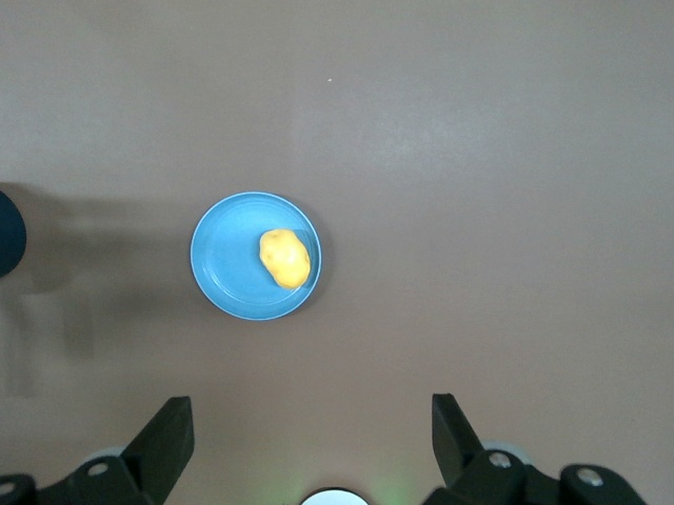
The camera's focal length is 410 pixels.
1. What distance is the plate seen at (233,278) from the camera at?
The plate seen at (233,278) sits about 64.2 cm away.
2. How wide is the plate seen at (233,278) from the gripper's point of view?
Around 19.8 cm across.
